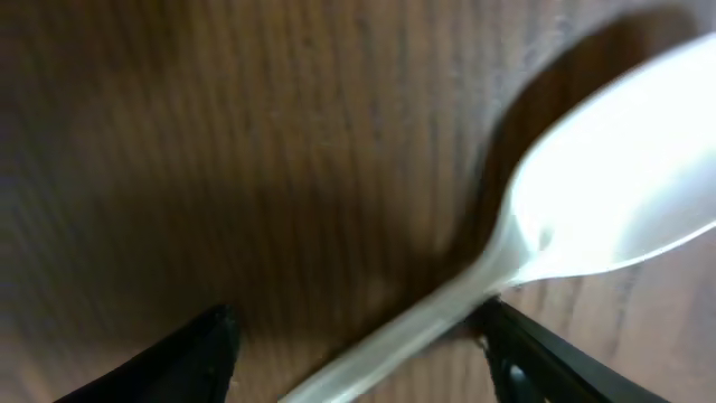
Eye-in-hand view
Query: From the wrist camera view, is the spoon on the gripper's left side? True or false?
Result: False.
Query: Compute the depth of the spoon in camera coordinates.
Result: 77 millimetres.
